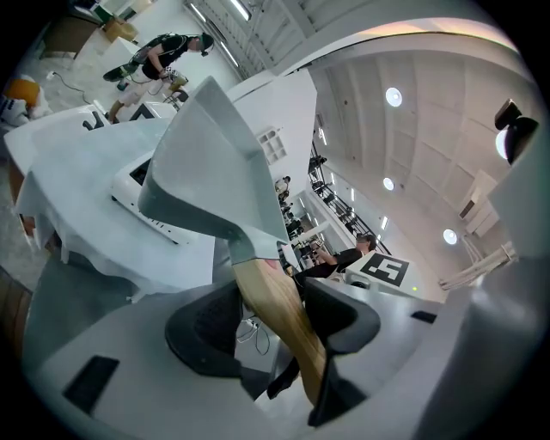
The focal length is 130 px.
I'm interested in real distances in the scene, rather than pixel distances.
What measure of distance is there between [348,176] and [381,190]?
1862mm

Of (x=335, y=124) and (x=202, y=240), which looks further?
(x=335, y=124)

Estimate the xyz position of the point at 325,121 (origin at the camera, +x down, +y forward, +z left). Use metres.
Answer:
(-5.580, 6.165, -2.972)

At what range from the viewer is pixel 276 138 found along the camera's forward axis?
3.50 meters

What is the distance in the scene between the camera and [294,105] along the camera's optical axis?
120.38 inches

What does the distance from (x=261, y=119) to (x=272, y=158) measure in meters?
1.20

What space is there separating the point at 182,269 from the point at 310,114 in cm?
481.5

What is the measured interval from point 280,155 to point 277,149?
0.24 meters

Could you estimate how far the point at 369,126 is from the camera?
13.739 ft

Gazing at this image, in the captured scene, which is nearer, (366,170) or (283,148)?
(283,148)

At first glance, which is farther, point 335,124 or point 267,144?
point 335,124

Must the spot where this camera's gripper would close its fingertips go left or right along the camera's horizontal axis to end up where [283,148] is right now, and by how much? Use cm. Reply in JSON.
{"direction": "right", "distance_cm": 29.1}

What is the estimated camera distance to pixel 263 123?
315.9cm

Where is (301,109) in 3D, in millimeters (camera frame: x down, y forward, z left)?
(-3290, 3199, -833)

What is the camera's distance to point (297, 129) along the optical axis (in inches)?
140.57

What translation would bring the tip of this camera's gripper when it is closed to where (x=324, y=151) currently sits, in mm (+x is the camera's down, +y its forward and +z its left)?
(-4372, 7430, -3274)

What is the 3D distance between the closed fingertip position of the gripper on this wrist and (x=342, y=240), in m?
5.66

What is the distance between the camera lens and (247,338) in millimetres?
1094

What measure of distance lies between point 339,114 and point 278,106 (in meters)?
4.34

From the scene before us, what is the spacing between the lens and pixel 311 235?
18.611 feet

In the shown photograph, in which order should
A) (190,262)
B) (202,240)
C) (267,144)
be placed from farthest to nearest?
(267,144) > (202,240) > (190,262)

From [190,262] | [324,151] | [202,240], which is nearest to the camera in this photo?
[190,262]

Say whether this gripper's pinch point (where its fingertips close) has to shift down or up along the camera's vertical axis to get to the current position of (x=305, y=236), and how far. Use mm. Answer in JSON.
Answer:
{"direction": "down", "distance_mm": 768}

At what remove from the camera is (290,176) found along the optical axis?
15.096ft

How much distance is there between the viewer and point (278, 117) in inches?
124.61

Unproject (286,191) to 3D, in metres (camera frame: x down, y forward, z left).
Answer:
(-0.953, 4.472, -0.455)

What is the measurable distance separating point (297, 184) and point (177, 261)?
5.05 m
